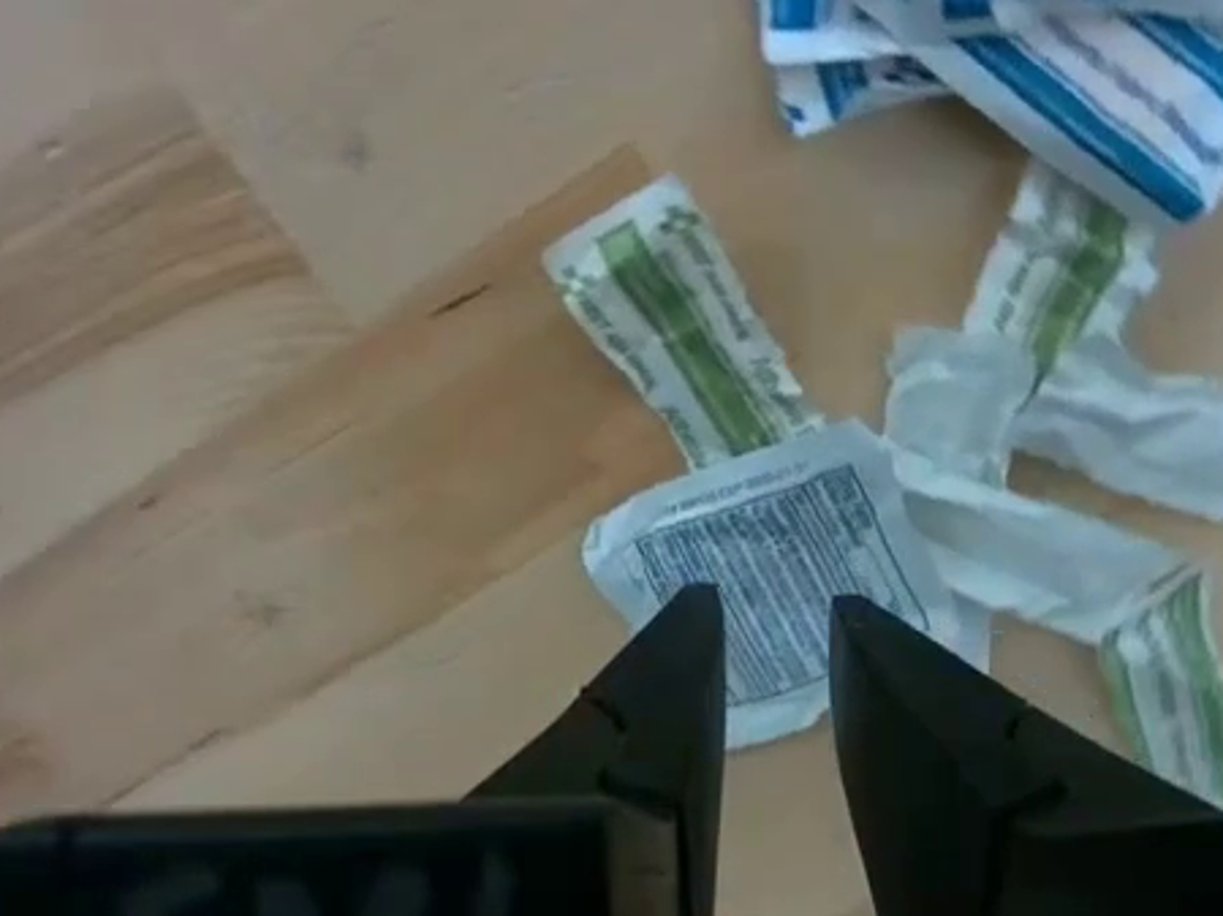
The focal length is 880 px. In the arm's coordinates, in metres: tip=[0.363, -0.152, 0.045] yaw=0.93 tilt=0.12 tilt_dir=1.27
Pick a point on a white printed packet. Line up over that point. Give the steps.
White printed packet: at (781, 525)
Spot straight below the gripper: (750, 540)
Error right in the picture: about 0.005 m
Error up in the picture: about 0.003 m
Picture right, in the arm's axes = (cos(yaw), sin(yaw)) = (cos(0.93), sin(0.93)) = (0.598, 0.802)
Picture up, in the arm's axes = (-sin(yaw), cos(yaw)) = (-0.802, 0.598)
Move = error right * picture right + error up * picture up = 0.005 * (0.598, 0.802) + 0.003 * (-0.802, 0.598) = (0.001, 0.006) m
Goal = tip + move = (0.363, -0.152) + (0.001, 0.006) = (0.364, -0.146) m
Length of the move = sqrt(0.001^2 + 0.006^2) = 0.006 m
Already lined up (within 0.02 m)? 0.006 < 0.02, so yes
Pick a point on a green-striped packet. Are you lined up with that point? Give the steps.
Green-striped packet: at (640, 273)
Spot straight below the gripper: (750, 540)
Error right in the picture: about -0.015 m
Error up in the picture: about 0.041 m
Picture right, in the arm's axes = (cos(yaw), sin(yaw)) = (cos(0.93), sin(0.93)) = (0.598, 0.802)
Picture up, in the arm's axes = (-sin(yaw), cos(yaw)) = (-0.802, 0.598)
Move = error right * picture right + error up * picture up = -0.015 * (0.598, 0.802) + 0.041 * (-0.802, 0.598) = (-0.042, 0.012) m
Goal = tip + move = (0.363, -0.152) + (-0.042, 0.012) = (0.321, -0.140) m
Length of the move = sqrt((-0.042)^2 + 0.012^2) = 0.044 m
Lined up (within 0.02 m)? 0.044 >= 0.02, so no
